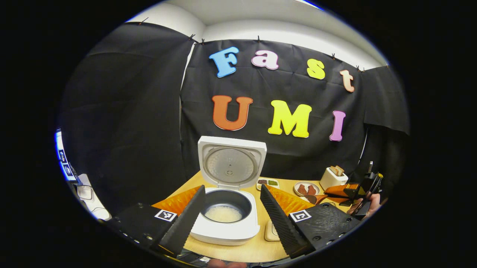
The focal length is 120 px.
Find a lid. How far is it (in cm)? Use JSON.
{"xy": [231, 156], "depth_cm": 38.9}
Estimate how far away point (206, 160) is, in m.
0.40
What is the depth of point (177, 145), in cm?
92.0
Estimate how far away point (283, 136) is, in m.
0.87
